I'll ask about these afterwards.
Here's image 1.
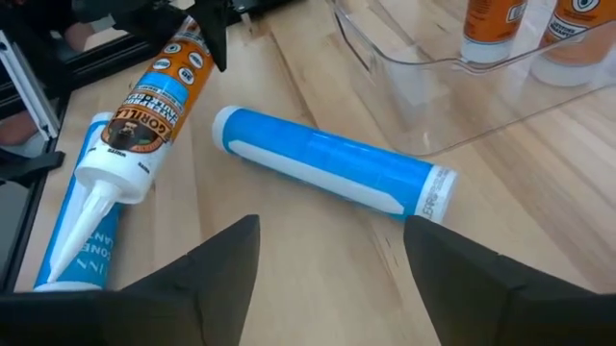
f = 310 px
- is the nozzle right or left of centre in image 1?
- Left
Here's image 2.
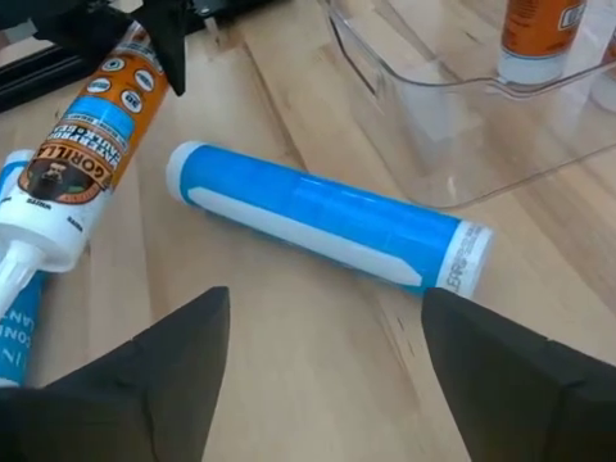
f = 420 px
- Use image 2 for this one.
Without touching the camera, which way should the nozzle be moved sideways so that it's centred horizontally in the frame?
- Right
